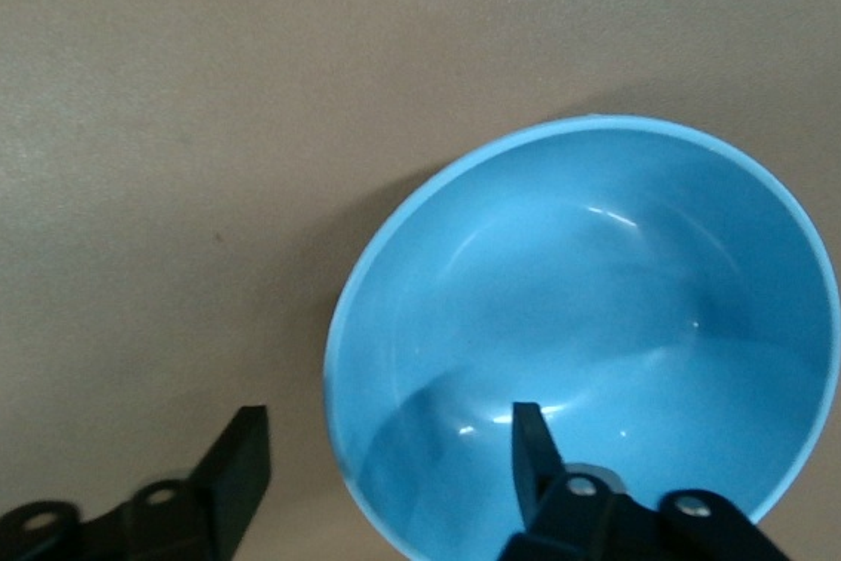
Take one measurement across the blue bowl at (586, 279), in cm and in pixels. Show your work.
Real size ≈ 13.2 cm
Edge pixels: (324, 369), (839, 294)
Size in pixels = √((839 − 324)² + (369 − 294)²) = 520 px
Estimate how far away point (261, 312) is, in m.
0.19
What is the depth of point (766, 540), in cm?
9.4
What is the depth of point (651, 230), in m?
0.18
